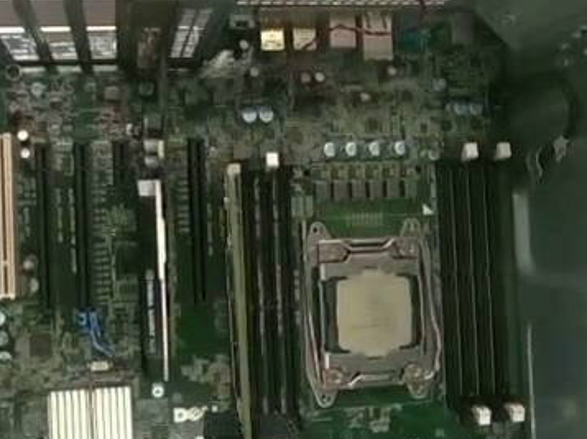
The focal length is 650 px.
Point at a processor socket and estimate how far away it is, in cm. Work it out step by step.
Position in the image: (369, 319)
Edges: (368, 238), (373, 386)
Apparent size = √((373 - 368)² + (386 - 238)²) = 148 px
True size ≈ 8.3 cm
Depth = focal length × true size / apparent size = 650 × 8.3 / 148 = 36.5 cm
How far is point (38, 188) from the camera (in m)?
0.34
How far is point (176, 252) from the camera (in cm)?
35.9
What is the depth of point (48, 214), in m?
0.35
